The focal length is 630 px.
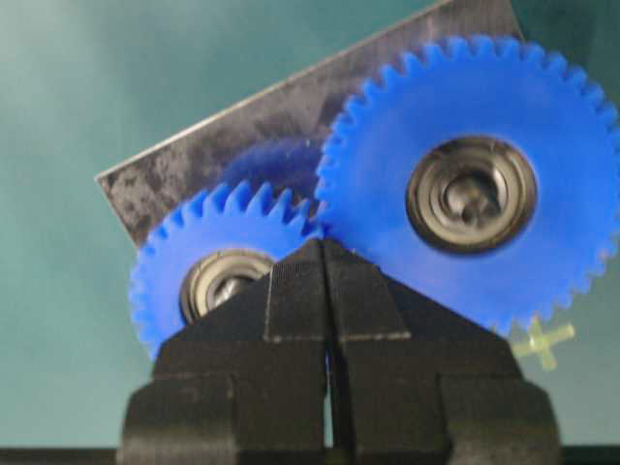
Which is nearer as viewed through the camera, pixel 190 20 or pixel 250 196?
pixel 250 196

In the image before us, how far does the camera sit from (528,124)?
0.516ft

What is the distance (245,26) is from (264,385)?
159mm

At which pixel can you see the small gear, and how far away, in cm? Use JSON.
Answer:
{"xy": [218, 276], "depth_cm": 17.1}

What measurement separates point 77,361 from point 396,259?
0.535 ft

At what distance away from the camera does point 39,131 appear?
235 mm

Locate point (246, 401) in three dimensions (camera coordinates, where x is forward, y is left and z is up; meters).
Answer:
(0.082, 0.008, -0.021)

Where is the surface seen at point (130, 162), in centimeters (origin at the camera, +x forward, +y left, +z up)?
(21.6, 6.0, 2.7)

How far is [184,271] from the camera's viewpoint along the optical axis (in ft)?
0.562

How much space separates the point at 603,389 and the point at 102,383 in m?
0.205

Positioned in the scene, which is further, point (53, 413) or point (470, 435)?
point (53, 413)

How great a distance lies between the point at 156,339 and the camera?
183mm

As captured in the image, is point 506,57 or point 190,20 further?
point 190,20

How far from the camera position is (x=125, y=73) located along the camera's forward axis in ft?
0.733

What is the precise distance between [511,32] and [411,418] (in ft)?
0.470

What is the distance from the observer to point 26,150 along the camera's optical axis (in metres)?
0.239

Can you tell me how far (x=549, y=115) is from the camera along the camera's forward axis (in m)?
0.156

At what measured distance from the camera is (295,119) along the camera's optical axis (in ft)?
0.667
